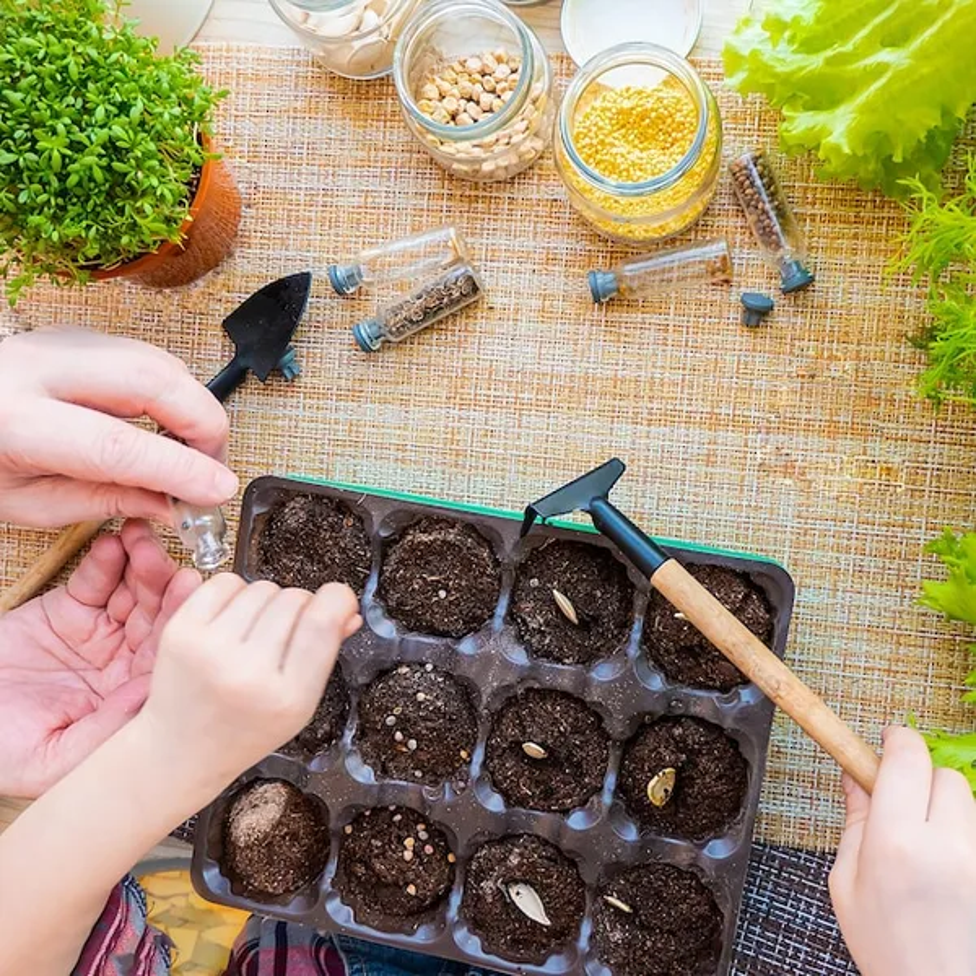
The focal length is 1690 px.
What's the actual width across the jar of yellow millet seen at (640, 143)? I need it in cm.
6.5 cm.

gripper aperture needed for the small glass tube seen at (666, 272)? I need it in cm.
1.7 cm.

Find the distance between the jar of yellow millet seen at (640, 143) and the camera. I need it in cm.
65.8 cm.

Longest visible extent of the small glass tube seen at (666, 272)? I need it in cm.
5.8 cm.

